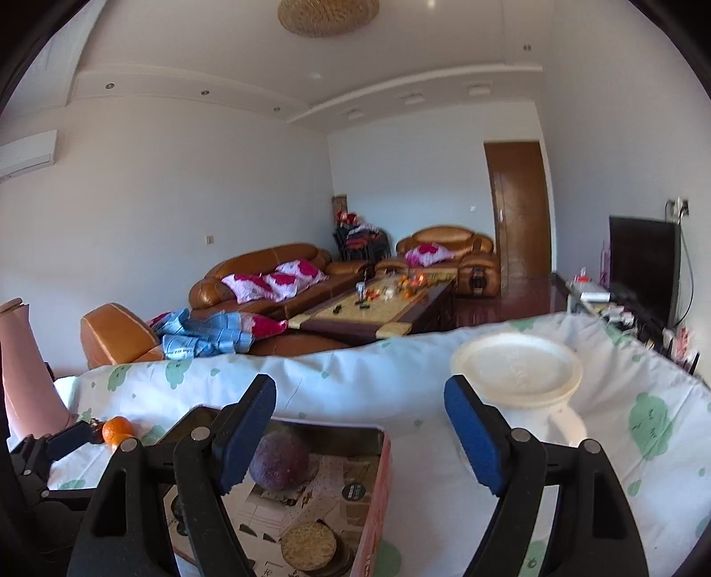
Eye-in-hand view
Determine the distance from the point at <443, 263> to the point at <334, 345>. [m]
2.259
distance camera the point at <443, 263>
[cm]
319.9
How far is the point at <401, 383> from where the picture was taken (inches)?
10.2
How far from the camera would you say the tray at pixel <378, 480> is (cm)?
14.5
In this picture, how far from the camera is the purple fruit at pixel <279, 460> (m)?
0.175
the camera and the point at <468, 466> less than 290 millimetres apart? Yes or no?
Yes.
